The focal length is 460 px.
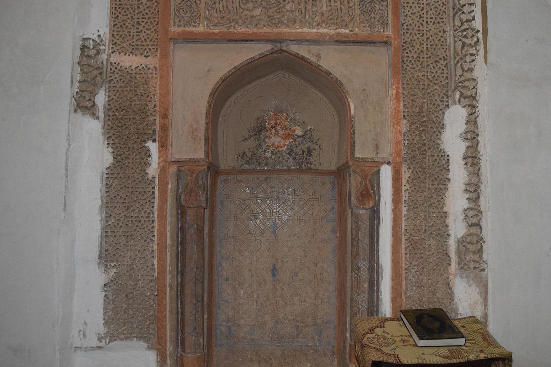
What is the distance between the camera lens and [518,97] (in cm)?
292

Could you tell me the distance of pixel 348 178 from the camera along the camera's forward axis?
2.95 m

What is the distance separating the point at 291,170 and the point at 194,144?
2.46 feet

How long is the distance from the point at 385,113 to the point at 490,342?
1477mm

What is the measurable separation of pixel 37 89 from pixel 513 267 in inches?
126

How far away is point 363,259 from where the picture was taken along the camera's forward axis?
291 centimetres

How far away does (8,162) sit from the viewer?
291 cm

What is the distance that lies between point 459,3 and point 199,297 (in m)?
2.53

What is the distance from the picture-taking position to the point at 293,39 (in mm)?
2951

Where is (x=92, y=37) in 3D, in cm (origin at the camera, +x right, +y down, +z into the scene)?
(-117, -93, 298)

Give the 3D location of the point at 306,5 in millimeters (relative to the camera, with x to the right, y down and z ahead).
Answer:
(201, -1153, 3005)

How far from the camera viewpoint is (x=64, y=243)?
2878 mm

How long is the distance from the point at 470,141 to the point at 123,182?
2210 mm

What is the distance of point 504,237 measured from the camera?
286 cm

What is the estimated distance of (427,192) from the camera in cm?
289

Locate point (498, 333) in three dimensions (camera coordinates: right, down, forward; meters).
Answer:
(1.41, 0.95, 2.83)

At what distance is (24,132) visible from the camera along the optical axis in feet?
9.59

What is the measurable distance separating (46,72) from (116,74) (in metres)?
0.44
